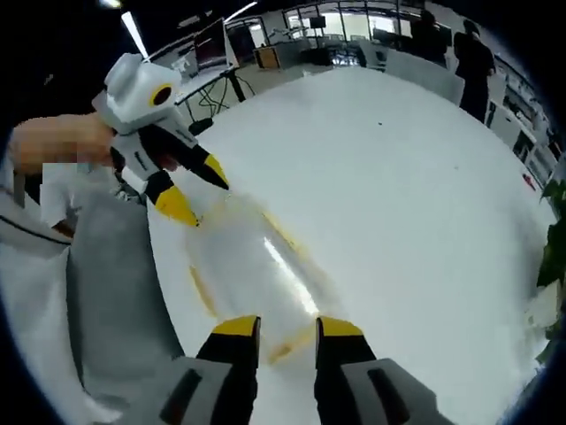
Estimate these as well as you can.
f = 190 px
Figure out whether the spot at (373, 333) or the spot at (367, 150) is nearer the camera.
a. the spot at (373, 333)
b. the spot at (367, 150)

a

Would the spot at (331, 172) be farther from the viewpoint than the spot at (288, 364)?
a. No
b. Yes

b

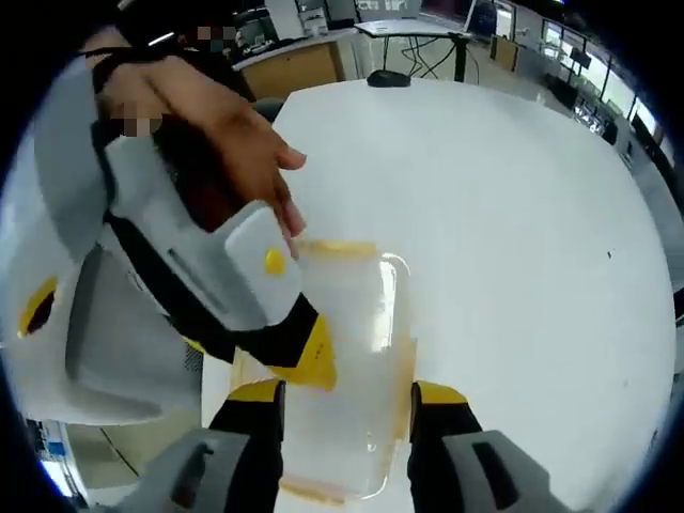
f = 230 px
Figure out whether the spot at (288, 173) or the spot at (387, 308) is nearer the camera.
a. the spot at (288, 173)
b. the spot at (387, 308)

b

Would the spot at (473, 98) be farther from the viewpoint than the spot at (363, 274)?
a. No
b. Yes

b

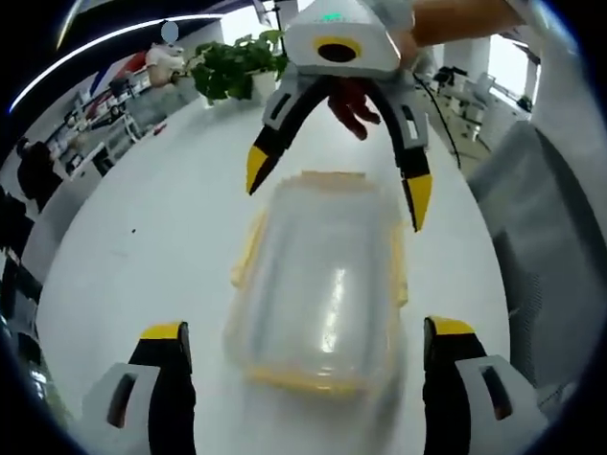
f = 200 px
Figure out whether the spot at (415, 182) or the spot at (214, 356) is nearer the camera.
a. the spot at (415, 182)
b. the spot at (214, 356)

a

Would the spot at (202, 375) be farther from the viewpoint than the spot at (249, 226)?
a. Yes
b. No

b

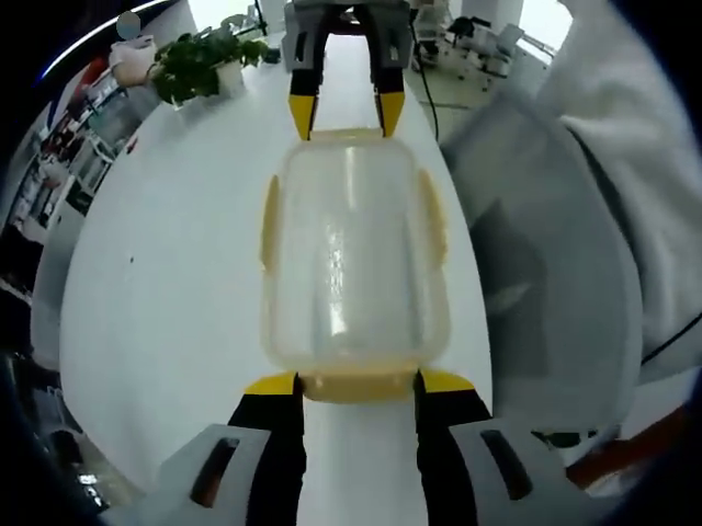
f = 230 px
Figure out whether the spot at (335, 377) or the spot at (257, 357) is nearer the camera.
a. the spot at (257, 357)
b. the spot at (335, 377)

b

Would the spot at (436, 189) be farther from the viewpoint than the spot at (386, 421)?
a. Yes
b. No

a

